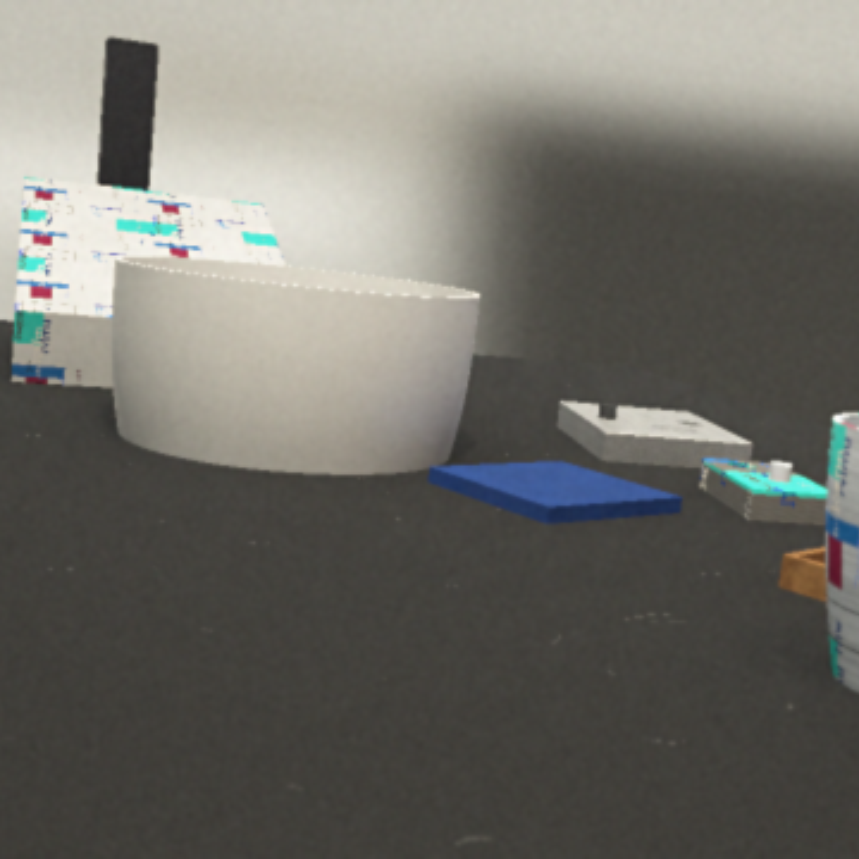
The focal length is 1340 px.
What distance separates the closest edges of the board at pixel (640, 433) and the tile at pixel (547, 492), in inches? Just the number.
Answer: 2.3
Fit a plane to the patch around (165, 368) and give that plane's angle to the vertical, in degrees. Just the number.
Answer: 4
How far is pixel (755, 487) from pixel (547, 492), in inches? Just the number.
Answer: 3.5
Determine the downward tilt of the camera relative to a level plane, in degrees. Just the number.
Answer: 9
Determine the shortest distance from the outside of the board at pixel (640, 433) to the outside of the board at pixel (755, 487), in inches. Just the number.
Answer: 2.0
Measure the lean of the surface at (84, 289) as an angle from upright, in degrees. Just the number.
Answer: 71
